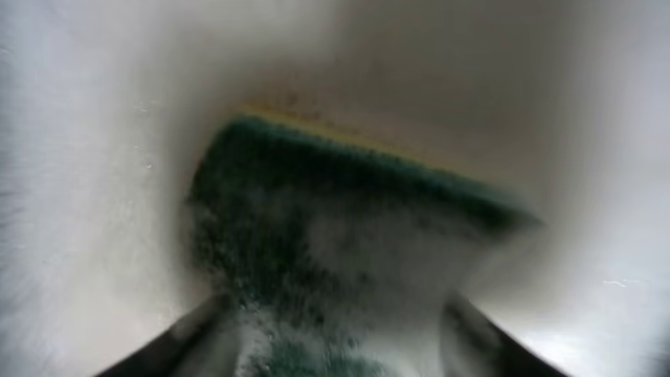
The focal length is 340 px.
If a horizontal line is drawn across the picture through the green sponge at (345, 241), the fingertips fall below it.
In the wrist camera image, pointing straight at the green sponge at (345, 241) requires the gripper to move up.
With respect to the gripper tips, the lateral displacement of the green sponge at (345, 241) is 3 millimeters right.
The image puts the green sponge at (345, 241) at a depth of 84 millimeters.
